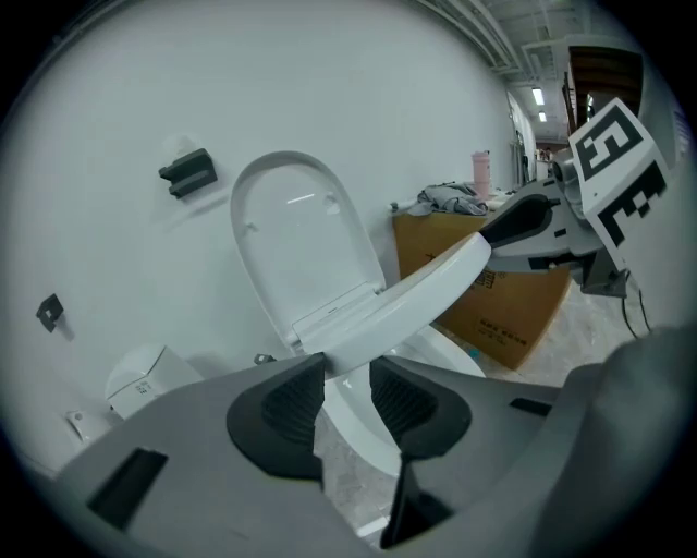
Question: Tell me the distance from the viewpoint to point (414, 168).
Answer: Approx. 81.1 centimeters

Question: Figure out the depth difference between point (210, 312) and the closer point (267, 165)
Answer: Approx. 19.5 centimeters

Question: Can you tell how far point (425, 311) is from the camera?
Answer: Approx. 9.3 centimeters

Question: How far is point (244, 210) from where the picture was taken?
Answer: Approx. 38.0 centimeters

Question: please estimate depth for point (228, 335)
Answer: Approx. 64.1 centimeters

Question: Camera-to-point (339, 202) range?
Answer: Approx. 49.1 centimeters

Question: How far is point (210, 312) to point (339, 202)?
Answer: Approx. 68.4 centimeters

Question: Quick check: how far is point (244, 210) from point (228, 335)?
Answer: Approx. 58.8 centimeters

